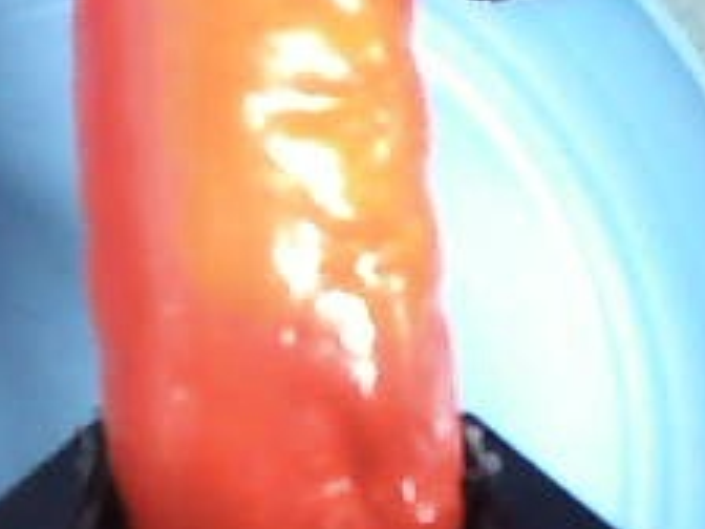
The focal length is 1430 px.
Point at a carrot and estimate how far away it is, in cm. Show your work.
Location: (265, 206)
Endpoints: (81, 178), (431, 170)
Apparent span = sqrt((431 - 81)^2 + (178 - 170)^2) = 350 px
Real span: about 2.9 cm
Depth = focal length * real span / apparent span = 1430 * 2.9 / 350 = 11.8 cm
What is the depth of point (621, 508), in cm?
23.7
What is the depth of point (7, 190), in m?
0.239
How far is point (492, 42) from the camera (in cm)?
24.3
